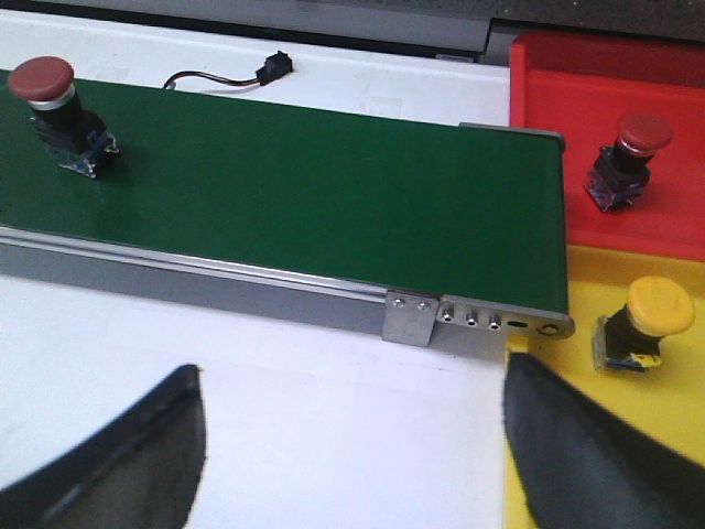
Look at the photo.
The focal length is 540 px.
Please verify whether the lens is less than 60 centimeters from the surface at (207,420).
yes
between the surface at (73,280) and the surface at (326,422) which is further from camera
the surface at (73,280)
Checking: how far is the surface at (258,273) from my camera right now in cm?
35 centimeters
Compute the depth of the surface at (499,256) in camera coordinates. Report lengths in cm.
35 centimeters
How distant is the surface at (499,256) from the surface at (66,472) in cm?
31 centimeters
